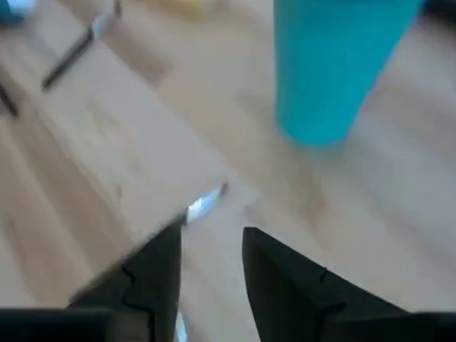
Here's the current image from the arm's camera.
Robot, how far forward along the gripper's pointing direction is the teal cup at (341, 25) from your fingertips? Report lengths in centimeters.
I'd say 8.4 cm.

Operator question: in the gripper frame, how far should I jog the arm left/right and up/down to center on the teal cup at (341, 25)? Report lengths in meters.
You'd move 0.067 m right and 0.068 m up.

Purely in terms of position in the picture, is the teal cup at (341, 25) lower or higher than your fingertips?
In the picture, the teal cup at (341, 25) appears higher than the fingertips.

